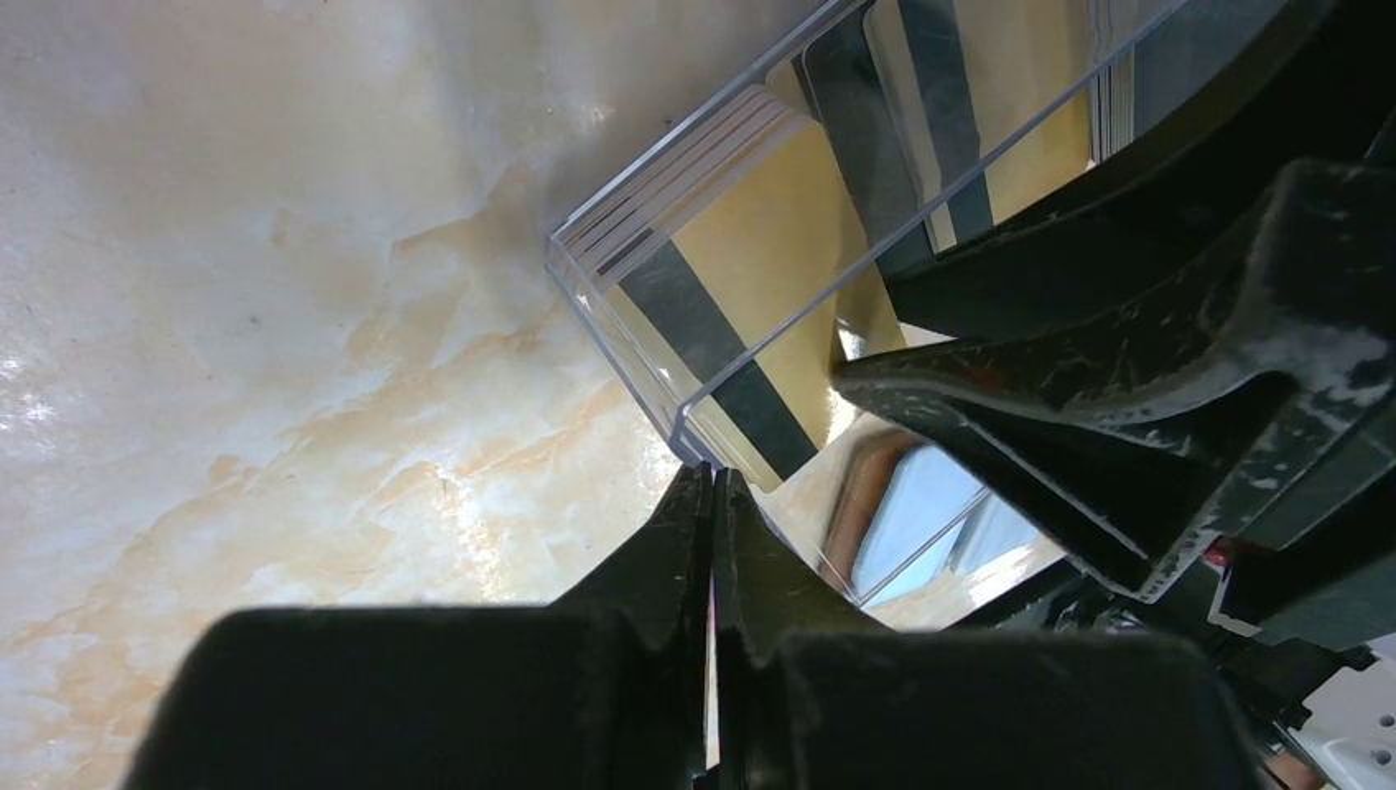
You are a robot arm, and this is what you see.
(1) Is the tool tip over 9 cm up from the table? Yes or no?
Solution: no
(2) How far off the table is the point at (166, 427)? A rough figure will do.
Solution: 0 cm
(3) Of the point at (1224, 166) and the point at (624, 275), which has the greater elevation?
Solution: the point at (1224, 166)
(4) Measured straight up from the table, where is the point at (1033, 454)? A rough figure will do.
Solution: 7 cm
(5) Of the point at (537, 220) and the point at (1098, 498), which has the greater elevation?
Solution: the point at (1098, 498)
